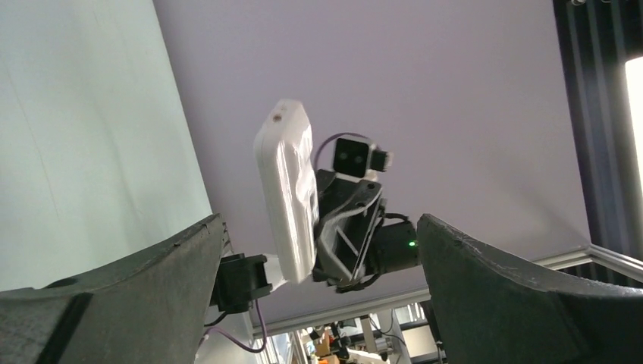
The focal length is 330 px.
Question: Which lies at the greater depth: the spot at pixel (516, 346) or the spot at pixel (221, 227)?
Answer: Checking the spot at pixel (516, 346) against the spot at pixel (221, 227), the farther from the camera turns out to be the spot at pixel (221, 227).

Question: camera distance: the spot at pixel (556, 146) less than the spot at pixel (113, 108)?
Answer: No

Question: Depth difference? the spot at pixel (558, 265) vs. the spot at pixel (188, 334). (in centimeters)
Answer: With the spot at pixel (188, 334) set to zero depth, the spot at pixel (558, 265) sits at 73.1 cm.

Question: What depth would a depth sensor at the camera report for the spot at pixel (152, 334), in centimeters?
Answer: Along the camera's viewing axis, the spot at pixel (152, 334) is 8.7 cm out.

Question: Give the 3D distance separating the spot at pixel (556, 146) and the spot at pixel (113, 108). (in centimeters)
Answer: The direct distance between the spot at pixel (556, 146) and the spot at pixel (113, 108) works out to 96.5 cm.

